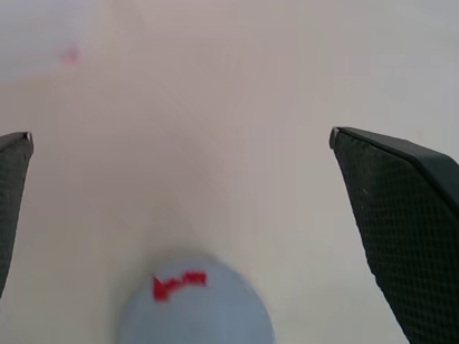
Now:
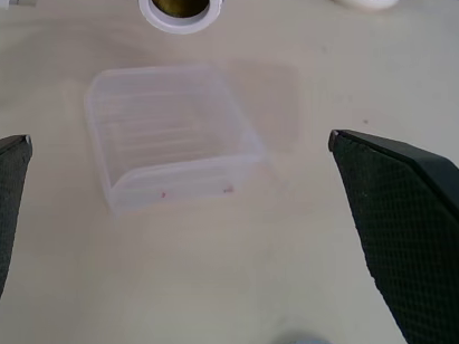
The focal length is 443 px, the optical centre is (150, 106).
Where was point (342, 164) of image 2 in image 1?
on the gripper
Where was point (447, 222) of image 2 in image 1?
on the gripper
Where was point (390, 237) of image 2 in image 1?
on the gripper
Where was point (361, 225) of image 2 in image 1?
on the gripper
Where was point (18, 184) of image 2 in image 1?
on the gripper
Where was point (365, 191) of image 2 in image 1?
on the gripper
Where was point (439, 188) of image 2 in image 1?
on the gripper
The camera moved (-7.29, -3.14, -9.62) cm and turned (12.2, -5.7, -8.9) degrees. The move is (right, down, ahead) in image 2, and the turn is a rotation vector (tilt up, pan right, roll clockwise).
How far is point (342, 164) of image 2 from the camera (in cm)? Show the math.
Same point in image 1: it moves with the camera, so can't triangulate
Estimated depth ≈ 9.8 cm
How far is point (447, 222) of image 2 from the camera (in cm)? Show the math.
Same point in image 1: it moves with the camera, so can't triangulate
Estimated depth ≈ 6.5 cm
